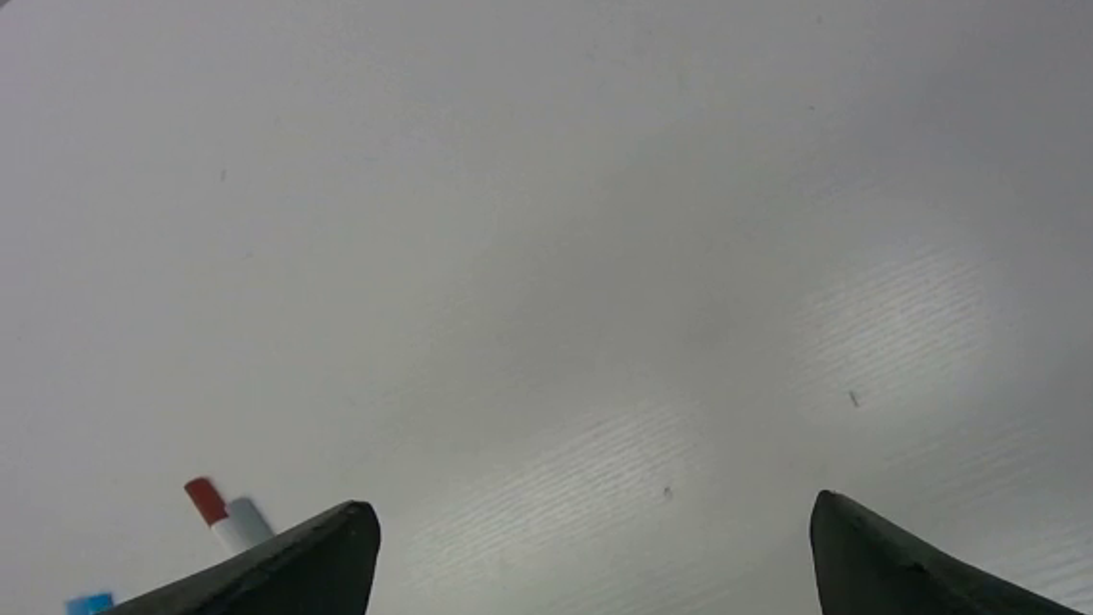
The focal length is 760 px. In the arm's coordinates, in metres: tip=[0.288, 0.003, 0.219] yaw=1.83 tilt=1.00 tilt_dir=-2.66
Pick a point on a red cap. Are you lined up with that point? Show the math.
Red cap: pixel (202, 492)
Going straight down, the gripper lands at: (750, 496)
Offset right in the picture ≈ -0.301 m
Offset up in the picture ≈ 0.002 m
Picture right, in the arm's axes = (cos(yaw), sin(yaw)) = (cos(1.83), sin(1.83)) = (-0.256, 0.967)
Picture up, in the arm's axes = (-sin(yaw), cos(yaw)) = (-0.967, -0.256)
Move = offset right · picture right + offset up · picture up = -0.301 · (-0.256, 0.967) + 0.002 · (-0.967, -0.256) = (0.075, -0.292) m
Goal = tip + move = (0.288, 0.003) + (0.075, -0.292) = (0.363, -0.289) m
Length of the move = √(0.075² + (-0.292)²) = 0.301 m
Lined up (within 0.02 m)? 0.301 ≥ 0.02, so no
